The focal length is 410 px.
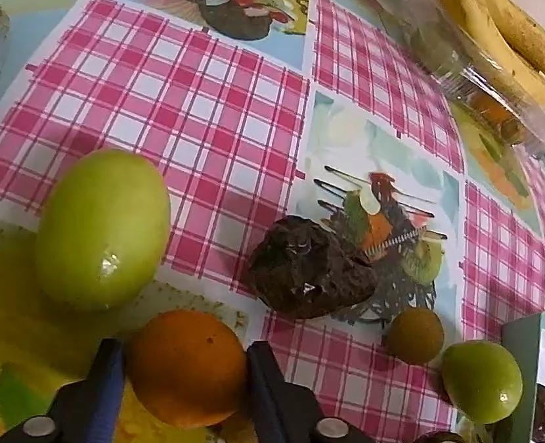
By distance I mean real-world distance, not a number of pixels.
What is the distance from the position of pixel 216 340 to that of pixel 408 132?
190 mm

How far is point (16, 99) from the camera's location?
134mm

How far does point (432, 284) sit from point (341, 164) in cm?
8.1

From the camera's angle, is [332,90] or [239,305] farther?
[332,90]

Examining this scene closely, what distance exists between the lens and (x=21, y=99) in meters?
0.135

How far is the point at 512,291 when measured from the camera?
24.7cm

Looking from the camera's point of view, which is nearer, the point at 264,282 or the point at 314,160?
the point at 264,282

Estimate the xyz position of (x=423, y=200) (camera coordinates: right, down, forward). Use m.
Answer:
(0.089, -0.013, 0.225)

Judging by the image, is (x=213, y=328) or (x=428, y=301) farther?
(x=428, y=301)

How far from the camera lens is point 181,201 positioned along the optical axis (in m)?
0.152

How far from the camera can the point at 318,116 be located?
20.6 cm

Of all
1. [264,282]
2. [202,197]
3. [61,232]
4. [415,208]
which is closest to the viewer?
[61,232]

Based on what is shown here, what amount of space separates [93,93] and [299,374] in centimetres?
14.2

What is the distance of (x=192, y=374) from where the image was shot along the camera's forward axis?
3.84 inches

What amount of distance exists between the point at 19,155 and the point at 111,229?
0.205 feet

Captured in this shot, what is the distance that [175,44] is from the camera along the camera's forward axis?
0.183 meters

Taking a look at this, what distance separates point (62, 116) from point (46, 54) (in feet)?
0.123

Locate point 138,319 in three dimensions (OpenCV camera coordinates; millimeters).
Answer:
(-44, 33, 127)

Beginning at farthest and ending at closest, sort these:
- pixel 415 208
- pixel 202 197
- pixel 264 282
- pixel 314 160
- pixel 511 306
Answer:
pixel 511 306
pixel 415 208
pixel 314 160
pixel 202 197
pixel 264 282

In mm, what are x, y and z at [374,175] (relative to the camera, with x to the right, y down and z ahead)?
(55, -25, 211)

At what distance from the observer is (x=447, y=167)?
0.816 ft

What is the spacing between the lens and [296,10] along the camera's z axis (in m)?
0.244

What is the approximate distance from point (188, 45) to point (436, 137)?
0.171 metres
